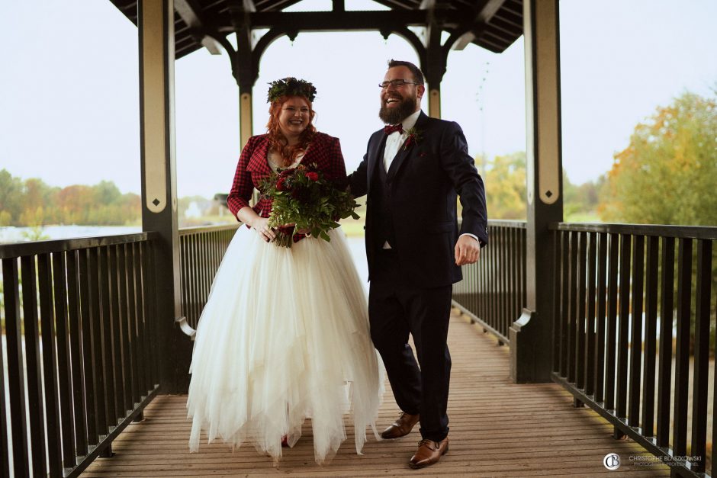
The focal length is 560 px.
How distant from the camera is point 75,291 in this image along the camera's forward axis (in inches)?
91.0

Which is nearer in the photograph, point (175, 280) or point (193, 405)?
point (193, 405)

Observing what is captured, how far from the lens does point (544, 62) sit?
3732mm

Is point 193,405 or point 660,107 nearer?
point 193,405

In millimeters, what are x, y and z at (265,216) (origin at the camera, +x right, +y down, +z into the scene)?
(-443, -109, 2682)

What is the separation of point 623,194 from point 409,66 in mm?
16079

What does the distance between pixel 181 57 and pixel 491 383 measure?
634cm

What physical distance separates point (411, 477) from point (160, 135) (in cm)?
253

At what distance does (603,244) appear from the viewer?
2.85m

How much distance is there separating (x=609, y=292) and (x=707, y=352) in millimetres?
863

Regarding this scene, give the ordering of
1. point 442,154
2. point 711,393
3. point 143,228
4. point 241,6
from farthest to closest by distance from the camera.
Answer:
point 711,393 > point 241,6 > point 143,228 > point 442,154

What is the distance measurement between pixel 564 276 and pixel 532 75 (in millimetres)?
1362

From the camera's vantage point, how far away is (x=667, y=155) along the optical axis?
1645 cm

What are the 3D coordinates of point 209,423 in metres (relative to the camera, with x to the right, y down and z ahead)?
(-0.72, 0.90, 2.73)

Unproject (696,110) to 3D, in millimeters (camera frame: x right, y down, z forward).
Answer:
(10285, -3896, 17062)

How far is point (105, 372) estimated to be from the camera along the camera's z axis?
8.48 feet

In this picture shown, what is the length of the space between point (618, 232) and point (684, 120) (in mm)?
17279

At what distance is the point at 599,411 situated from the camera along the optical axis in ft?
9.42

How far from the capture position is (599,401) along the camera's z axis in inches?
115

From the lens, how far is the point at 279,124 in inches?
105

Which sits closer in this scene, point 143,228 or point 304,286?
point 304,286

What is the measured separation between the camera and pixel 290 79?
102 inches

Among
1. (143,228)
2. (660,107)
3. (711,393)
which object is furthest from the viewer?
(660,107)
